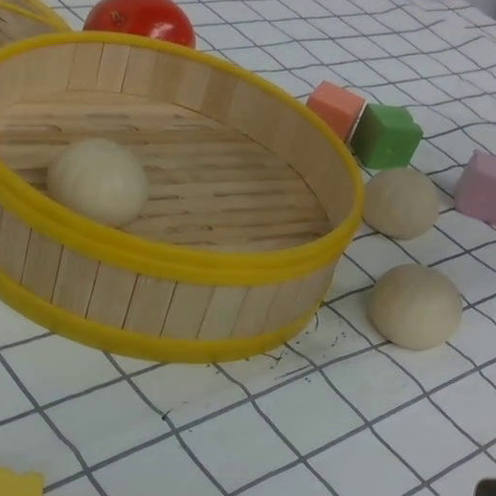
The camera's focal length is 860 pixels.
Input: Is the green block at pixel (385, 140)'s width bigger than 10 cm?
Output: No
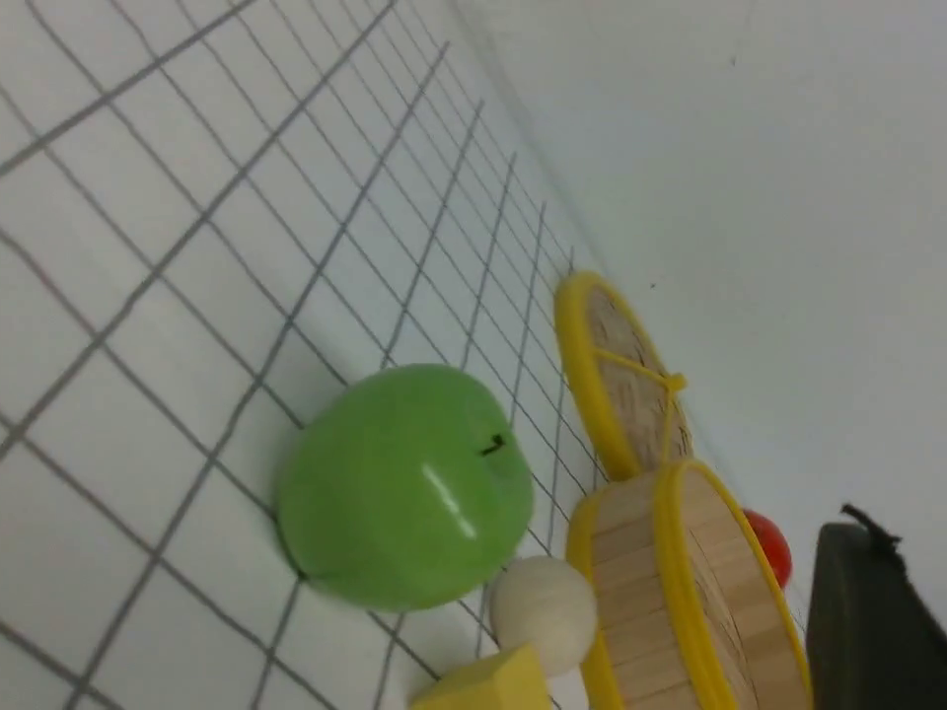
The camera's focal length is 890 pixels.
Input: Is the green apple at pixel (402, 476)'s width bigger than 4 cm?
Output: Yes
